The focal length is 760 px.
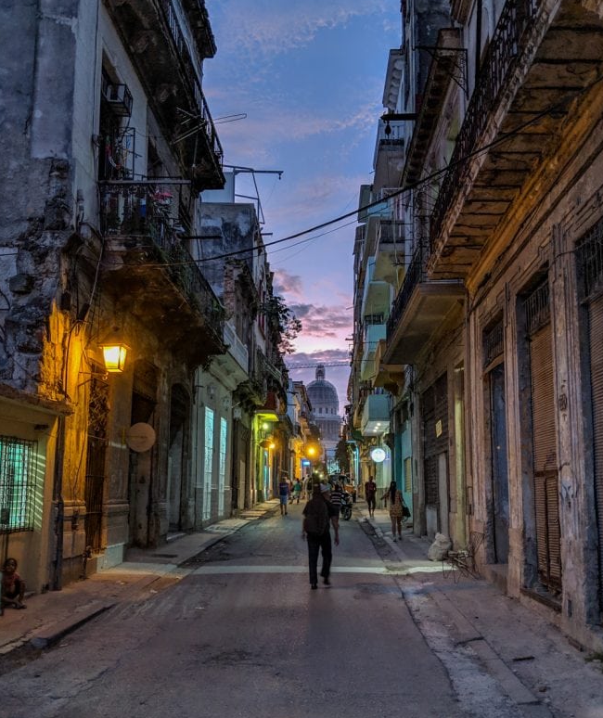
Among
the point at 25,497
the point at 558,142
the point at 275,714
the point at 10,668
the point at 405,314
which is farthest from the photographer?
the point at 405,314

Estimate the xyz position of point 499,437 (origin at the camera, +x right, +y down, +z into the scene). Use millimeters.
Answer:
(3192, 1264, 12286)

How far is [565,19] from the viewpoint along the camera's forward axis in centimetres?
613

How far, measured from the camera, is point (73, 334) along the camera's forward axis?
1177 centimetres

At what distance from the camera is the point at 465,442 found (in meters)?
14.5

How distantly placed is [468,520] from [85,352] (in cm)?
721

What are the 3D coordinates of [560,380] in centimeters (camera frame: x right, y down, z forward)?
(281, 24, 826)

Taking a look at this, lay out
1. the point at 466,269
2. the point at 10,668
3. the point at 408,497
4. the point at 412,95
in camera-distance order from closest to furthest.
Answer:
the point at 10,668 < the point at 466,269 < the point at 412,95 < the point at 408,497

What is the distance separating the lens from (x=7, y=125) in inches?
455

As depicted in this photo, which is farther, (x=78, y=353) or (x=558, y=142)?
(x=78, y=353)

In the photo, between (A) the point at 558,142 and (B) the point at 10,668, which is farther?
(A) the point at 558,142

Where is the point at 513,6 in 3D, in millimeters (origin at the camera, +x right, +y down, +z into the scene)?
(2181, -3633, 7849)

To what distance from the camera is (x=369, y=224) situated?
2836 cm

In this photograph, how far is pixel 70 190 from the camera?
11401mm

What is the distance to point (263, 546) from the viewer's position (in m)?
18.3

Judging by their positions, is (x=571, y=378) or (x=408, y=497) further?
(x=408, y=497)

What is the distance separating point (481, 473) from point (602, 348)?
555cm

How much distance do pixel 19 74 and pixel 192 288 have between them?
6619mm

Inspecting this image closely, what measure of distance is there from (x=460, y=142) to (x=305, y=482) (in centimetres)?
5141

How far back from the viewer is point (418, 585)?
1190 centimetres

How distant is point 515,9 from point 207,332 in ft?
42.2

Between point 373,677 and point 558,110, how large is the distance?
18.3ft

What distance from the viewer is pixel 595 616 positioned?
7.19m
